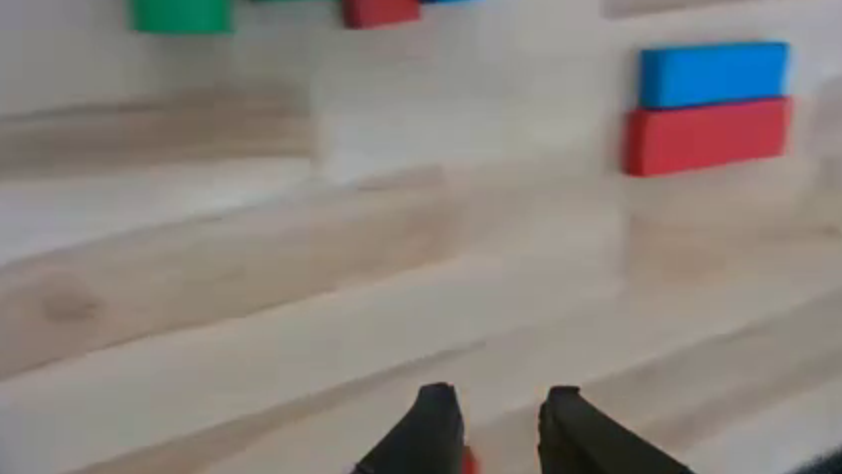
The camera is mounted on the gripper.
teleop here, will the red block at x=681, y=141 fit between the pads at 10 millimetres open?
nope
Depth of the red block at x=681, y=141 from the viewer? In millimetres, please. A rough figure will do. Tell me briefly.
Close to 292 millimetres.
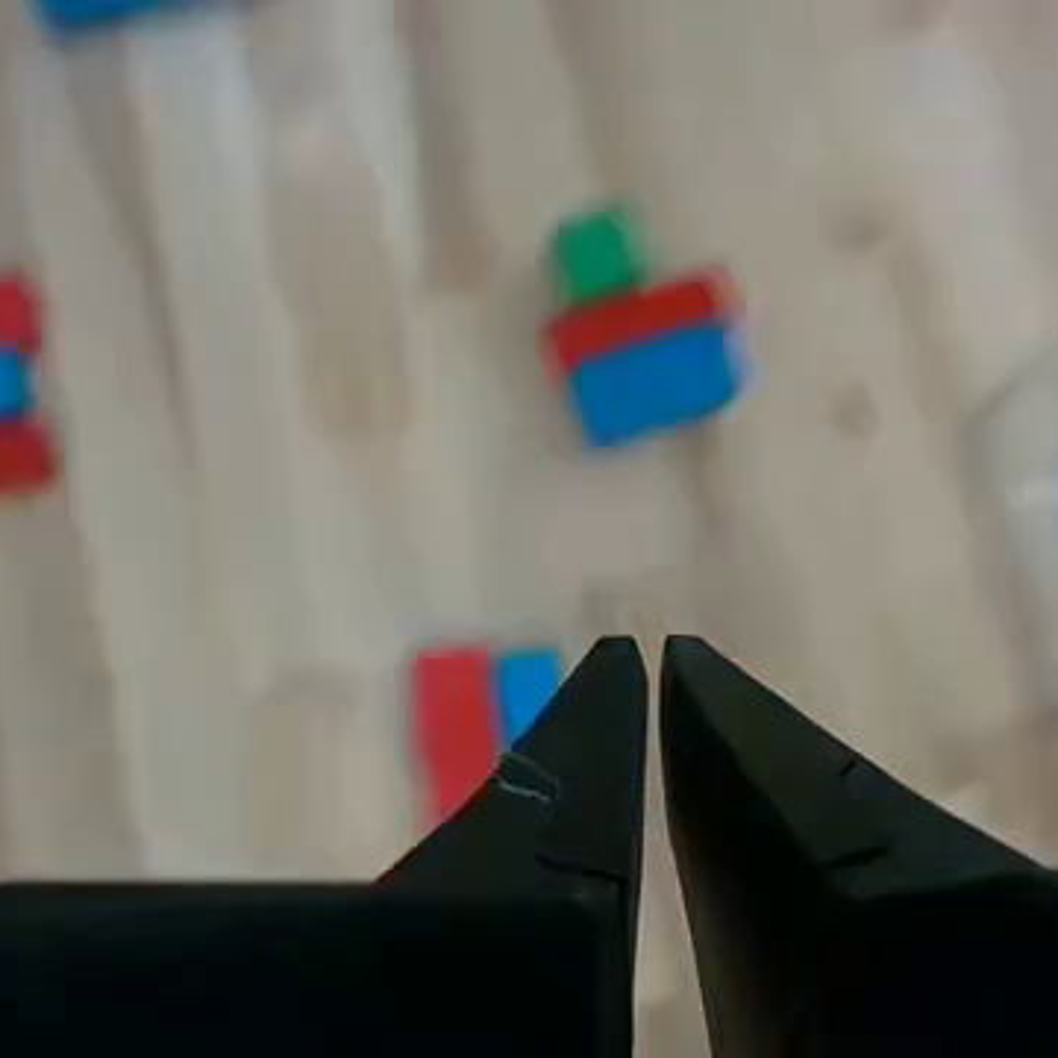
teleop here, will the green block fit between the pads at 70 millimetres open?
yep
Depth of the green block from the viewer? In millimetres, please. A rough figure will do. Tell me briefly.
Close to 360 millimetres.
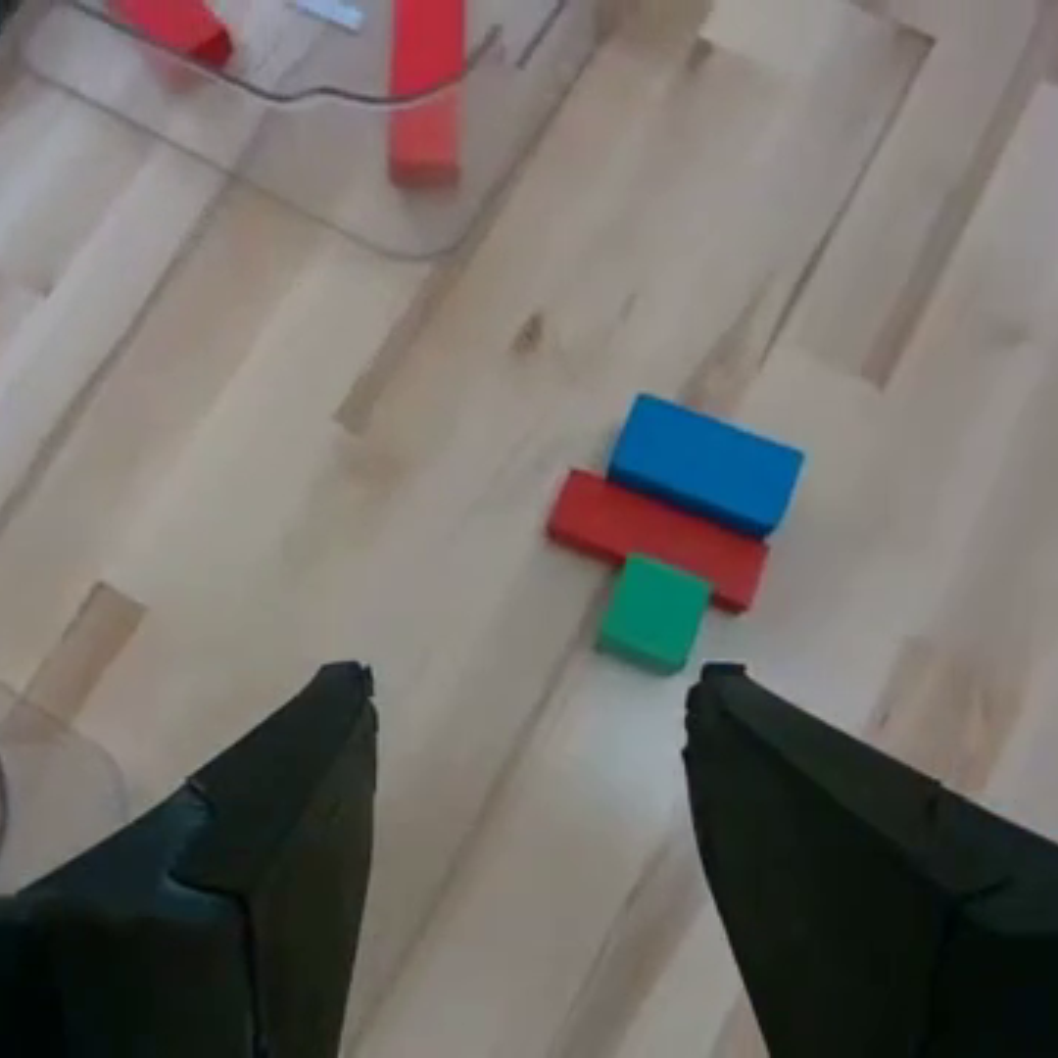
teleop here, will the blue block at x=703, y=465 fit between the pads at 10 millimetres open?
nope
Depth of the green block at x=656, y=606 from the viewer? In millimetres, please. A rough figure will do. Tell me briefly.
Close to 308 millimetres.
